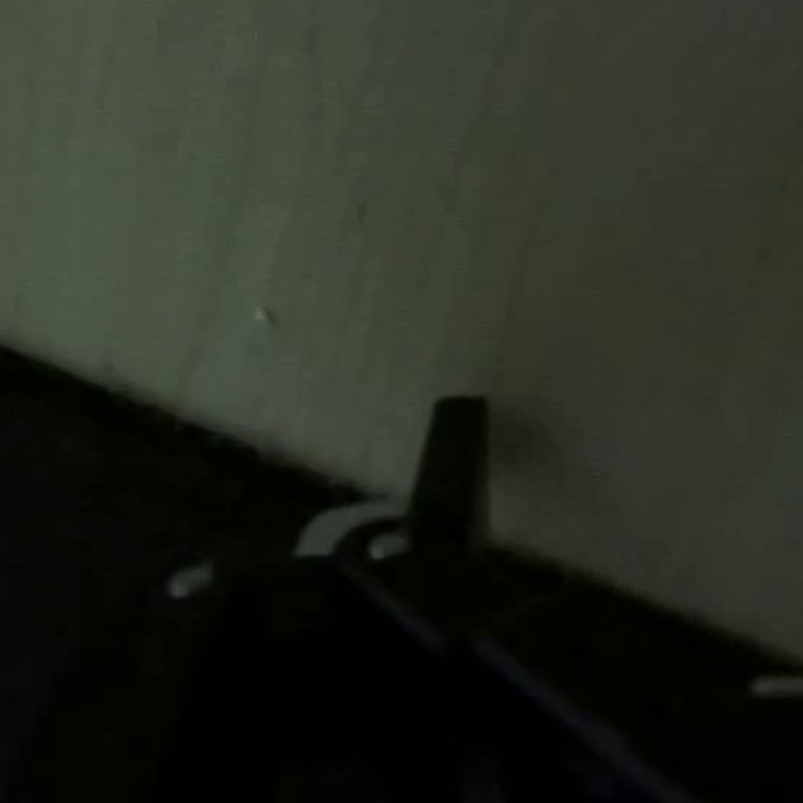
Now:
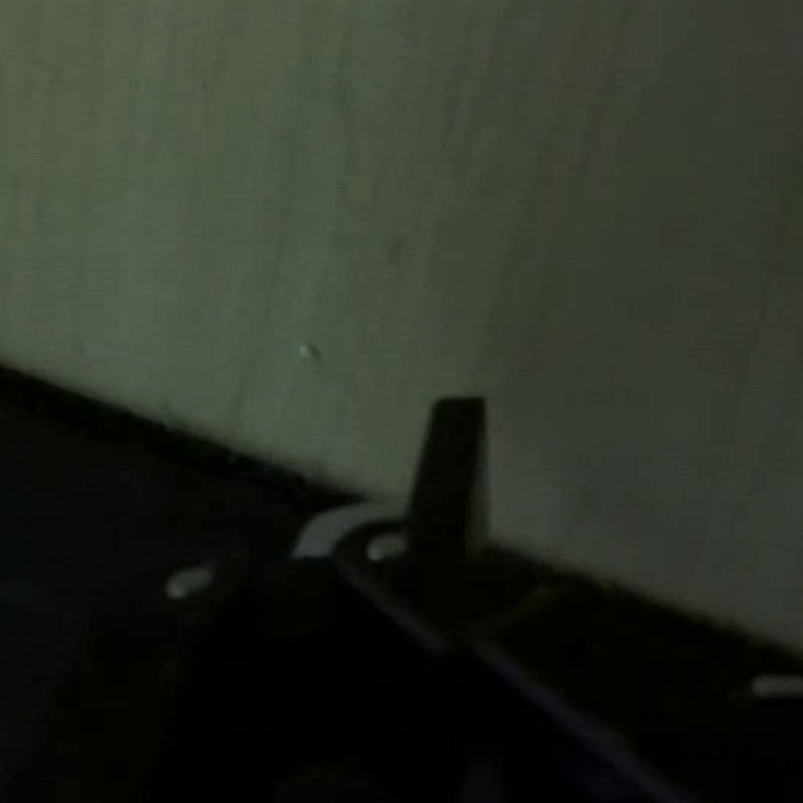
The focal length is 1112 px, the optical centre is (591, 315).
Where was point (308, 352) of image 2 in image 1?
[265, 317]
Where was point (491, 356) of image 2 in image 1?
[463, 329]
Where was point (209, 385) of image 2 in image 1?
[157, 348]
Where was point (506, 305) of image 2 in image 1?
[481, 276]
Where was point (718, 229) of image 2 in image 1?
[711, 205]
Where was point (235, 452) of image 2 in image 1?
[183, 420]
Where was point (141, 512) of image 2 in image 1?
[79, 480]
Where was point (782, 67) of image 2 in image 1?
[789, 34]
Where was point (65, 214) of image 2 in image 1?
[4, 156]
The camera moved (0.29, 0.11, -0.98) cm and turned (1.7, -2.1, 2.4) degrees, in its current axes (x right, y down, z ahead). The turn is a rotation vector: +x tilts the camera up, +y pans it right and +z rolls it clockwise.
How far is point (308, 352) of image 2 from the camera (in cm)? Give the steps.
In image 1: (265, 317)
Lens distortion: small
With the camera's turn undone = (265, 317) rotated by (-1.7, 2.1, -2.4) degrees = (310, 362)
Parallax in y = 362 - 352 = 10 px
Pixels from centre = 362 - 315 = 47 px
Depth = (focal length * move down - pixels from centre * move ahead) / parallax = (1112 * 0.11 - 47 * (-0.98)) / 10 = (122.32 - (-46.06)) / 10 = 168.38 / 10 = 16.8 cm
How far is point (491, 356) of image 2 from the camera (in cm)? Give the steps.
In image 1: (463, 329)
Lens distortion: small
With the camera's turn undone = (463, 329) rotated by (-1.7, 2.1, -2.4) degrees = (505, 366)
Parallax in x = 505 - 491 = 14 px
Pixels from centre = 505 - 591 = -86 px
Depth = (focal length * move right - pixels from centre * move ahead) / parallax = (1112 * 0.29 - (-86) * (-0.98)) / 14 = (322.48 - 84.28) / 14 = 238.2 / 14 = 17.0 cm
